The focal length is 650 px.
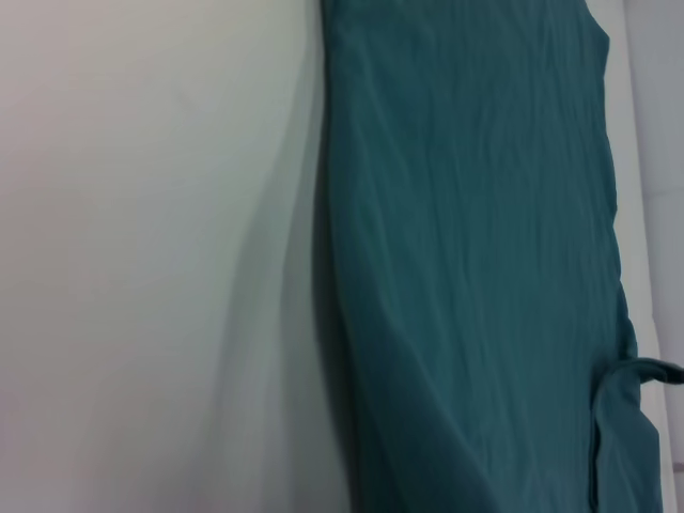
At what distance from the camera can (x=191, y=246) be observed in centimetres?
16.9

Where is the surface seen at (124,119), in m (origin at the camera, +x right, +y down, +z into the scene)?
(-0.050, -0.034, 0.156)

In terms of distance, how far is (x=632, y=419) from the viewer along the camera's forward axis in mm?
528

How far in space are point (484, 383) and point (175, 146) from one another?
20.1 centimetres

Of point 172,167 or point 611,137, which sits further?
point 611,137

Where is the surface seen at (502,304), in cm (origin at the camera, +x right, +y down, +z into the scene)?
(9.0, 2.3, 35.1)

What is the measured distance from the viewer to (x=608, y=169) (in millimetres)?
664

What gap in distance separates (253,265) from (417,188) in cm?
11.2

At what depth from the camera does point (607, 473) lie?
47.3 centimetres

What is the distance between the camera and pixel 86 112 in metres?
0.147

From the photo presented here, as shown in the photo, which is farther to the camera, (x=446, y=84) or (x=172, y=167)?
(x=446, y=84)

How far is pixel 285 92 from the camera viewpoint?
215 millimetres

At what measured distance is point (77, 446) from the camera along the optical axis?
0.133 m

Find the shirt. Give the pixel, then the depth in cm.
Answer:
(481,257), 33.4 cm

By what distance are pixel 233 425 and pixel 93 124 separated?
0.272 ft

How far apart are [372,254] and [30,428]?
12.6cm

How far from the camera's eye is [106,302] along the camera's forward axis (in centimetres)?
14.4

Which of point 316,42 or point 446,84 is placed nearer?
point 316,42
